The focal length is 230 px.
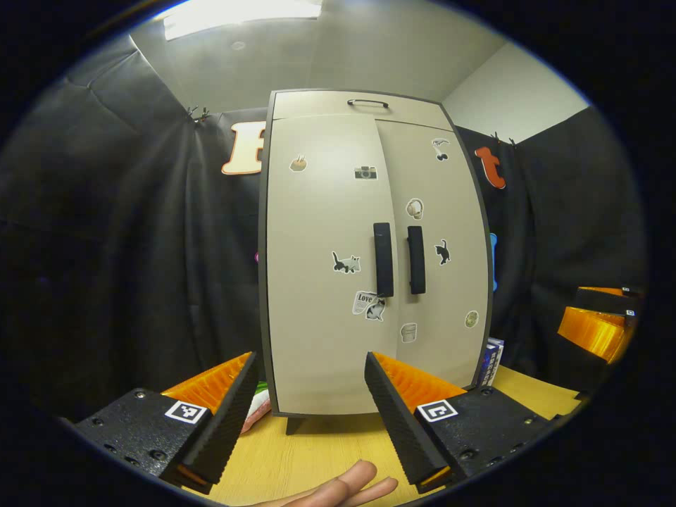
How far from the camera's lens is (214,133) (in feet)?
2.52

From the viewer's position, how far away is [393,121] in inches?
19.32

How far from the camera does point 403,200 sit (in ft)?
1.48

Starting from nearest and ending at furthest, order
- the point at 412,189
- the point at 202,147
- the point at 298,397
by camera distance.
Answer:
the point at 298,397, the point at 412,189, the point at 202,147

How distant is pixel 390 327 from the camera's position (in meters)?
0.39

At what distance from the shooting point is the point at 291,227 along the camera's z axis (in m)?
0.40

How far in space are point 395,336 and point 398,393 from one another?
0.32 metres

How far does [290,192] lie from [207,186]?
1.817 ft

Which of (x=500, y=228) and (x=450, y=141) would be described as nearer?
(x=450, y=141)

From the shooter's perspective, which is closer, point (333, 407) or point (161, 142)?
point (333, 407)

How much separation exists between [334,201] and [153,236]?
56.7 cm

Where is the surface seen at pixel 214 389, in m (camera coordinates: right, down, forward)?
(-0.060, 0.079, 0.081)

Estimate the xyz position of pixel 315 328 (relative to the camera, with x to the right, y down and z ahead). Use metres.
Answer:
(-0.039, 0.154, 0.384)

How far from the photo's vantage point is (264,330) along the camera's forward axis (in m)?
0.38

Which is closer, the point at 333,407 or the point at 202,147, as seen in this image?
the point at 333,407

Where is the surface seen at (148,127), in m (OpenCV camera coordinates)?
(-0.603, -0.490, 0.422)

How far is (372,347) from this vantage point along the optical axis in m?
0.38

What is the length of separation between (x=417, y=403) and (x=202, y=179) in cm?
96.6

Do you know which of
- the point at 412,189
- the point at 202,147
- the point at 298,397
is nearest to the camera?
the point at 298,397

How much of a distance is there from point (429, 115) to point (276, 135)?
45.5 centimetres

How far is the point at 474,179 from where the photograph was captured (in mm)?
473

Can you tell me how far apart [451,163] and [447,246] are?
24.4 cm

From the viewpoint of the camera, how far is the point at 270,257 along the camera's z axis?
396 millimetres
